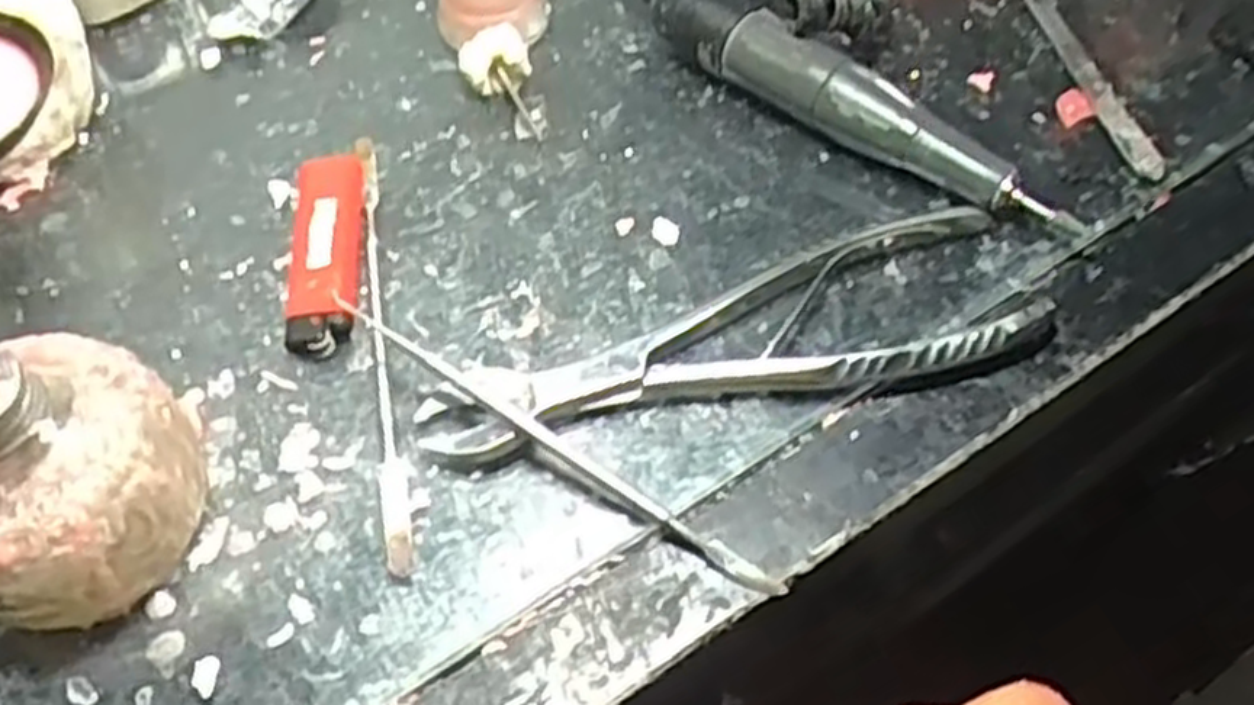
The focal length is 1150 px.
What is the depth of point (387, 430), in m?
0.368
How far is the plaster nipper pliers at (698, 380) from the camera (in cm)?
36.2
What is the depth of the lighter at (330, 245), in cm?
39.4
